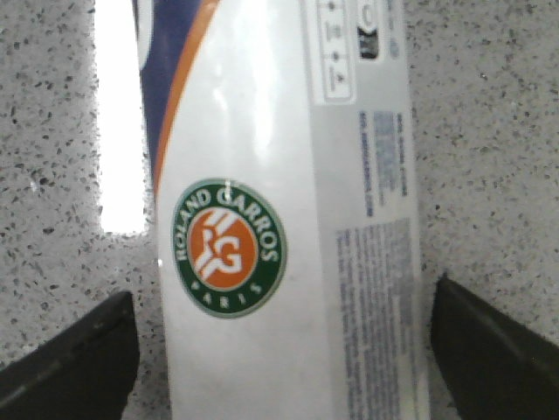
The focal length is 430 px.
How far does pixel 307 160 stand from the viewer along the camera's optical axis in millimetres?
79

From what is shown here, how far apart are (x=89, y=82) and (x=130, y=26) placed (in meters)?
0.022

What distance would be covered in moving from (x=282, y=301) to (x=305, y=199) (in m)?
0.019

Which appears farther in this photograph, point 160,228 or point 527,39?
point 527,39

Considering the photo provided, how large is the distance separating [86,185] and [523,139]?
0.512 feet

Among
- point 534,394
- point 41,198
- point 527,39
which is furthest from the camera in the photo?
point 527,39

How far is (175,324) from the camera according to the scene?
87 mm

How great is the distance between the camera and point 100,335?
9.1cm

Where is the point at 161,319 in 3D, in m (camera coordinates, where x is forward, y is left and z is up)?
(0.146, 0.041, -0.040)

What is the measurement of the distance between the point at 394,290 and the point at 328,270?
1.8cm

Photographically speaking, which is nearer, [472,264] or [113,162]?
[113,162]

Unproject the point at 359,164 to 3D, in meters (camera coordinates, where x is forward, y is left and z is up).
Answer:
(0.084, -0.015, 0.007)

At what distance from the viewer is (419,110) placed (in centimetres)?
15.4

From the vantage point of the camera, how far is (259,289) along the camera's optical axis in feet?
0.261

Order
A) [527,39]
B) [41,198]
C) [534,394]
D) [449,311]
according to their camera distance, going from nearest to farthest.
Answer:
[534,394] < [449,311] < [41,198] < [527,39]

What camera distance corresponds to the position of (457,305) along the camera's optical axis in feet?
0.326

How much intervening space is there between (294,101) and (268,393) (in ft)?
0.179

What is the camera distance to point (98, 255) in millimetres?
141

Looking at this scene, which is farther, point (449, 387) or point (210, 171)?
point (449, 387)

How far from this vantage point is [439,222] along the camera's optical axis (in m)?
0.159

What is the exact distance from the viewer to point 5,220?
136 mm

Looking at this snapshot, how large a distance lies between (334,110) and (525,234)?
0.397ft

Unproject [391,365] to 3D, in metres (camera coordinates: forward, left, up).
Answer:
(0.091, -0.023, -0.035)
